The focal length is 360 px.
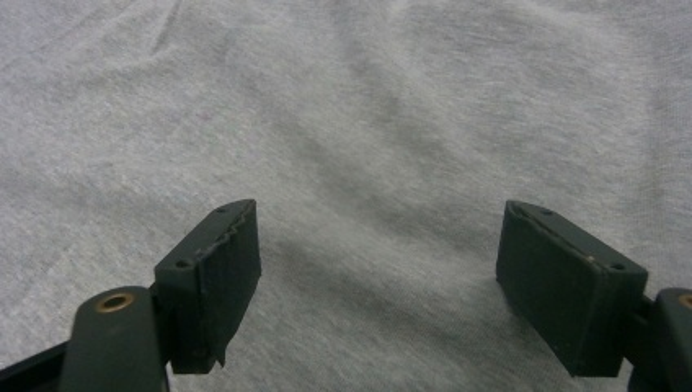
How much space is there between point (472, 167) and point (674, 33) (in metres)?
0.125

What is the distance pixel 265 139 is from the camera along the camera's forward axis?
0.162m

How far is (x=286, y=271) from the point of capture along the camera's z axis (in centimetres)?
13.4

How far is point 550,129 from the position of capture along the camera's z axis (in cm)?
15.1

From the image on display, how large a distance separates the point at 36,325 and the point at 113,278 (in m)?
0.030

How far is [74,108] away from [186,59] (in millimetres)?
61

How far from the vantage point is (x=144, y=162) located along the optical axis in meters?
0.160

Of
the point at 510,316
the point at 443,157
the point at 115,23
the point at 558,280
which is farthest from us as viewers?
the point at 115,23

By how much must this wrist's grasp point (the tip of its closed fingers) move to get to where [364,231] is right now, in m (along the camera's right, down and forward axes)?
(-0.001, 0.007, 0.026)

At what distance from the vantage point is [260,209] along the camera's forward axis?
14.6 centimetres

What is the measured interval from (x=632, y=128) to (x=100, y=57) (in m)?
0.265

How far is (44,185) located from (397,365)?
0.170 metres

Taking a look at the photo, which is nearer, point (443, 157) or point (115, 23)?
point (443, 157)

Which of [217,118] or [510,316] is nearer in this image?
[510,316]

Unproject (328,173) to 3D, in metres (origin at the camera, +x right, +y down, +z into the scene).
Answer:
(-0.007, -0.009, 0.151)

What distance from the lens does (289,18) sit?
0.642ft

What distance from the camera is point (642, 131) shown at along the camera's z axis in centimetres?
14.8

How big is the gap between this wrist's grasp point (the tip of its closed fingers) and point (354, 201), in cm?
3.3

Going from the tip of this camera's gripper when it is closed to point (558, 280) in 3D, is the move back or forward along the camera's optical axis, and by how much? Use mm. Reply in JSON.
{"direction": "back", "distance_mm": 36}

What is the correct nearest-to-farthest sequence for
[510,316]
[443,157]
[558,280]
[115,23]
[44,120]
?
1. [558,280]
2. [510,316]
3. [443,157]
4. [44,120]
5. [115,23]

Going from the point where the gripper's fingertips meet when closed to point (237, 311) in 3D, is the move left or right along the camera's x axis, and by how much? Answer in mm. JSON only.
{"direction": "left", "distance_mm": 34}

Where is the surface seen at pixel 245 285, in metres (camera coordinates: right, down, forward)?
(-0.025, 0.022, 0.088)

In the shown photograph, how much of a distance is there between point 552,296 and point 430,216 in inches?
2.50

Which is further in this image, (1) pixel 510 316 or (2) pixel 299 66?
(2) pixel 299 66

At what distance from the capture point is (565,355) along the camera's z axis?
7.5 centimetres

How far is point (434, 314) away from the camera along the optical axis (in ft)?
0.406

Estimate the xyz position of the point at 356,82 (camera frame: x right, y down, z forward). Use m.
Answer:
(0.005, -0.055, 0.171)
